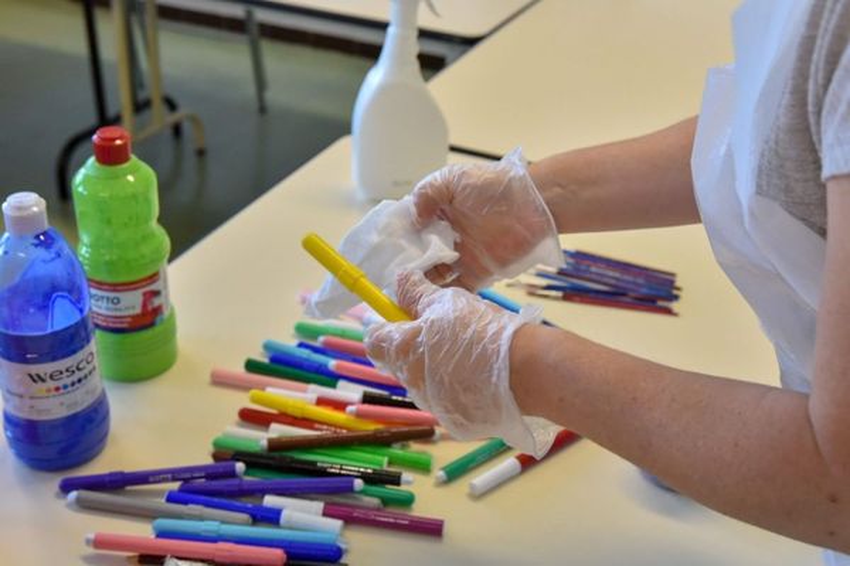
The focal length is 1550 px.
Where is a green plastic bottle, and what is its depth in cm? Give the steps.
Position in the image: (125, 259)
Edges: (108, 126), (142, 378)
Apparent size = √((142 − 108)² + (378 − 126)²) = 254 px
Actual size ≈ 20.3 cm
Distance from the camera = focal length × actual size / apparent size = 1550 × 20.3 / 254 = 123.9 cm
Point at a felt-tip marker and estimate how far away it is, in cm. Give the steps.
Position in the image: (315, 467)
Edges: (213, 453), (412, 480)
Apparent size = √((412 − 213)² + (480 − 453)²) = 201 px
Actual size ≈ 15.3 cm
Distance from the camera = focal length × actual size / apparent size = 1550 × 15.3 / 201 = 118.0 cm
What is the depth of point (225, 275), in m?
1.44
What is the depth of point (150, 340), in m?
1.26
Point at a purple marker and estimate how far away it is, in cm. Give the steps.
Position in the image: (152, 476)
Edges: (60, 486), (244, 467)
Apparent size = √((244 − 60)² + (486 − 467)²) = 185 px
Actual size ≈ 13.8 cm
Distance from the camera = focal length × actual size / apparent size = 1550 × 13.8 / 185 = 115.6 cm
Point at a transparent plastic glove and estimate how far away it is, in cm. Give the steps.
Position in the image: (458, 362)
Edges: (398, 279), (541, 454)
Apparent size = √((541 − 398)² + (454 − 279)²) = 226 px
Actual size ≈ 15.9 cm
Distance from the camera = focal length × actual size / apparent size = 1550 × 15.9 / 226 = 109.0 cm
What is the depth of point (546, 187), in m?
1.28
